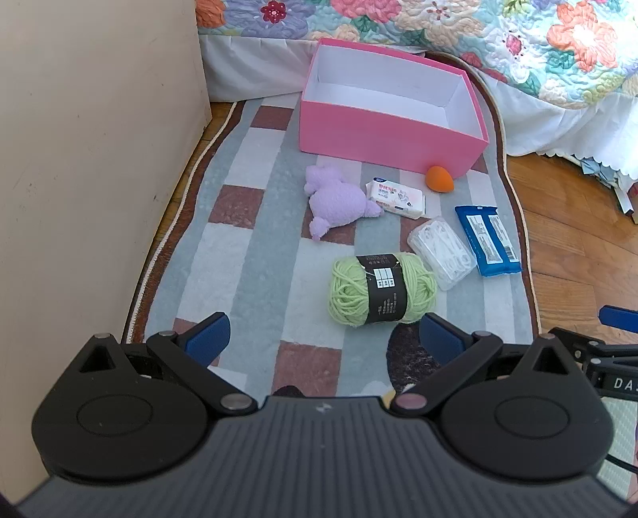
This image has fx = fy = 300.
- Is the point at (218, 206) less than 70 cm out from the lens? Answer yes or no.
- yes
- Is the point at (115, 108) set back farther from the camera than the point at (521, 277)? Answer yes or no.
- no
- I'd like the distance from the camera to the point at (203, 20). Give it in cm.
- 36.3 cm
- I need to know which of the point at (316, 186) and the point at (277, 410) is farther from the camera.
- the point at (316, 186)
